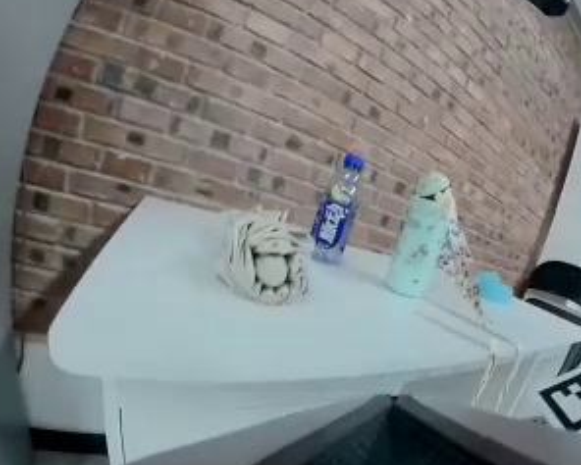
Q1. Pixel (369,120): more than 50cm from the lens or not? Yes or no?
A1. Yes

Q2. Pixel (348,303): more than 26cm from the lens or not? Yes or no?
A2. Yes

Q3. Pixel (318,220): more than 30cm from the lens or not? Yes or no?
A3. Yes

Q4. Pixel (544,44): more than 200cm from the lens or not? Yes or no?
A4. No

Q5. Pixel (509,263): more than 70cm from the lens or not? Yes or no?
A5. Yes

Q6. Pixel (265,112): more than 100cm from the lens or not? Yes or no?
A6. No

